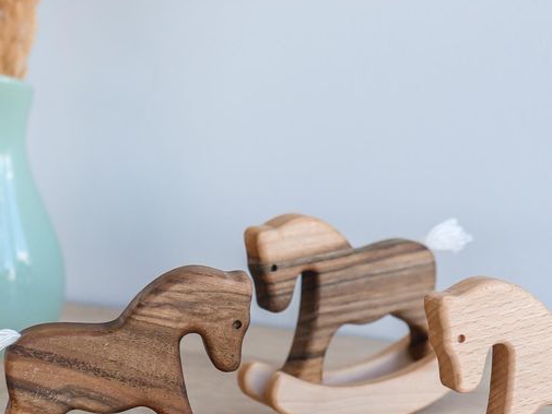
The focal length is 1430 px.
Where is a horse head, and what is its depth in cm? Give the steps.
Pixel: (201, 308)
Endpoints: (147, 286), (247, 328)
Span in the image = √((247 - 147)² + (328 - 286)²) = 108 px
Physical span ≈ 4.1 cm
Depth = focal length × physical span / span in the image = 1430 × 4.1 / 108 = 54.3 cm
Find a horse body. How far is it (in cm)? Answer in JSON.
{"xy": [125, 362], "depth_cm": 52.8}
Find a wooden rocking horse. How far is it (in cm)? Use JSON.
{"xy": [112, 388], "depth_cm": 52.7}
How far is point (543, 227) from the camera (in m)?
0.760
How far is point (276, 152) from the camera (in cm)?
79.8
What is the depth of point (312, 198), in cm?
79.5
